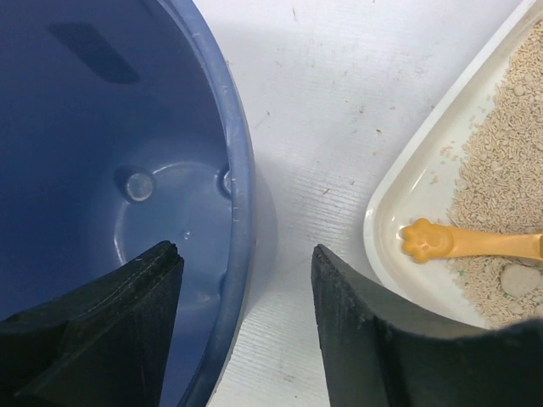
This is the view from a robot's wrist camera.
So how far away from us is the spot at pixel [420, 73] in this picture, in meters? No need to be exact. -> about 0.38 m
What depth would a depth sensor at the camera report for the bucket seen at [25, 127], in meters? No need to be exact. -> about 0.25 m
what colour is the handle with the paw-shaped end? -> Yellow-orange
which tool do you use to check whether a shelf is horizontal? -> A spirit level
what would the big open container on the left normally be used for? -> It's normally used for holding or collecting things, such as waste or loose material.
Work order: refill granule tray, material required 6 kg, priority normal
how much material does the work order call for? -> The work order calls for 6 kg of material.
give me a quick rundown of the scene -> A deep open plastic container fills the left side, with one of the gripper's two black fingers over it. On the right is a shallow tray of loose granules with a paw-ended handle lying in it. Both sit on a pale surface with a few specks scattered on it.
